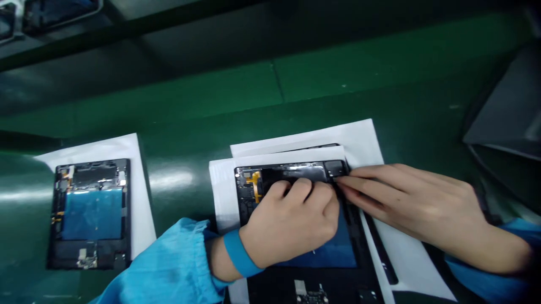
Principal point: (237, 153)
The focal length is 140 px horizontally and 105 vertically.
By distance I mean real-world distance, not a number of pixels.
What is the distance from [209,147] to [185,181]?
0.086 m

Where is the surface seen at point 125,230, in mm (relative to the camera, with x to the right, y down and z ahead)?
(-189, 172, 230)

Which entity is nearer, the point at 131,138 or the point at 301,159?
the point at 301,159

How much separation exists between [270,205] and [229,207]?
0.078 meters

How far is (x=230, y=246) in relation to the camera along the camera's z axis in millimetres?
149

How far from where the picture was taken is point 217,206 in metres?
0.212

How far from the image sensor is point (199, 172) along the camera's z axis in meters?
0.233

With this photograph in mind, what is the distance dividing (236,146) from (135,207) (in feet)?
0.728

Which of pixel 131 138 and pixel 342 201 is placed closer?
pixel 342 201

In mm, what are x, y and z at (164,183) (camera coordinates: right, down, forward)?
(-128, 69, 239)

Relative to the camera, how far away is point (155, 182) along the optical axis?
243mm

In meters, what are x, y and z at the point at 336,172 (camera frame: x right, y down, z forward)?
(0.139, 0.034, 0.192)

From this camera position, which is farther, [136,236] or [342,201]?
[136,236]

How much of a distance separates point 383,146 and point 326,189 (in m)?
0.160

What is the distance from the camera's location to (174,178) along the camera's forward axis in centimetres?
23.8

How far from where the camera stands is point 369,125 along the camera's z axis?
17.9cm

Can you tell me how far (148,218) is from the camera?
0.745 ft

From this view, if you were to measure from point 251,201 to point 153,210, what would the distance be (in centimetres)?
17.1

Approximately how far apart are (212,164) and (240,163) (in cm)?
4.8

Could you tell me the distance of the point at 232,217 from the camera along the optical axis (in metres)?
0.203

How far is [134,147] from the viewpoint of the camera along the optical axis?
25.3cm
